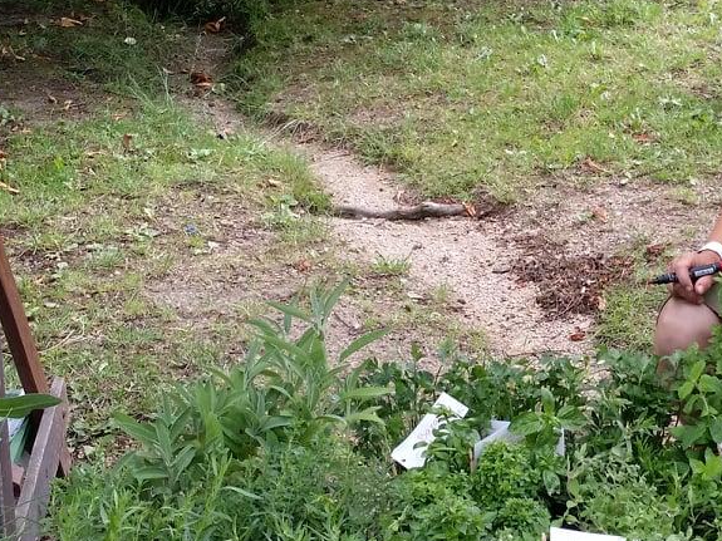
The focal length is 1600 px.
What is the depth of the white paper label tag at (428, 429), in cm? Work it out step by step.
Endpoints: (457, 399), (400, 467)
Actual span ≈ 14.4 cm
Span in pixels = sqrt((457 - 400)^2 + (467 - 399)^2) = 89 px
Depth = focal length * actual span / span in pixels = 1600 * 14.4 / 89 = 258.9 cm
